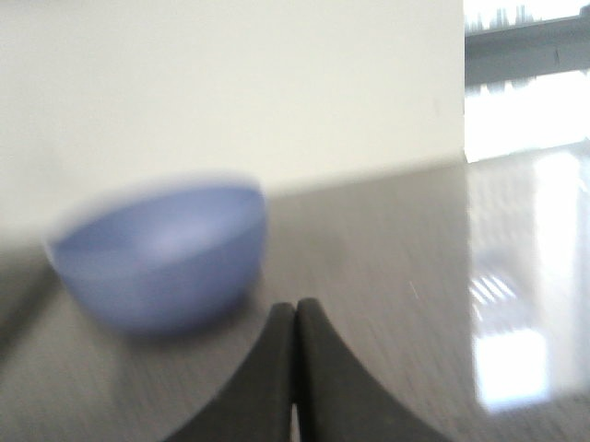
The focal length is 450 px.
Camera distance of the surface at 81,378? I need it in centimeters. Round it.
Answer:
Approximately 27 cm.
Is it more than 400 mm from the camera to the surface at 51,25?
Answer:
yes
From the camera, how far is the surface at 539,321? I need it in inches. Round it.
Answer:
Roughly 10 in from the viewpoint.
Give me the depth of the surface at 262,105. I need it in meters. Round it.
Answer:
It's 0.54 m away.
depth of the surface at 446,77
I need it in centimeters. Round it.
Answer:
It's roughly 55 cm from the lens.
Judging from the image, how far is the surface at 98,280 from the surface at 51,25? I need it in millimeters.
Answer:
It comes to 362 mm.
